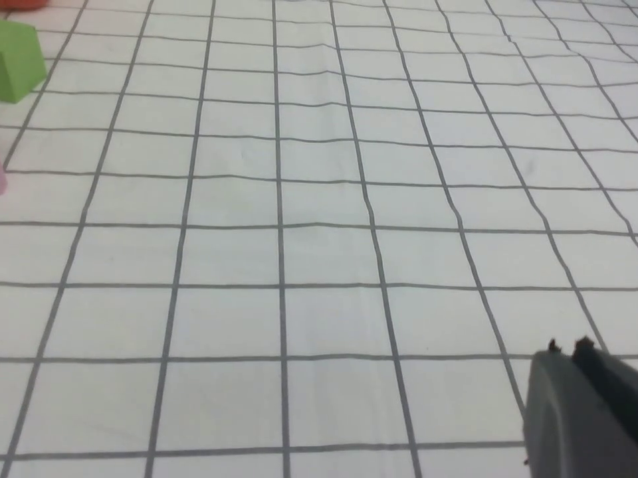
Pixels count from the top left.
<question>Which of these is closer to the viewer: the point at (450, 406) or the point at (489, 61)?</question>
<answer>It's the point at (450, 406).</answer>
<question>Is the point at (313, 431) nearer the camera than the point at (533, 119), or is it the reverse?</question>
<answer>Should be the point at (313, 431).</answer>
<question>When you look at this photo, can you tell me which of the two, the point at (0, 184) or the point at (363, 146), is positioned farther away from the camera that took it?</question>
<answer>That would be the point at (363, 146).</answer>
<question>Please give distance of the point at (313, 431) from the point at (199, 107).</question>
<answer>0.233m or so.</answer>
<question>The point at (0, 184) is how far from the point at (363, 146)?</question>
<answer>About 0.199m apart.</answer>
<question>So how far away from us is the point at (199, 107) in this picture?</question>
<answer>The depth is 0.385m.</answer>
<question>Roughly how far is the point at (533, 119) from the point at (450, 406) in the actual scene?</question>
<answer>Looks like 0.240m.</answer>
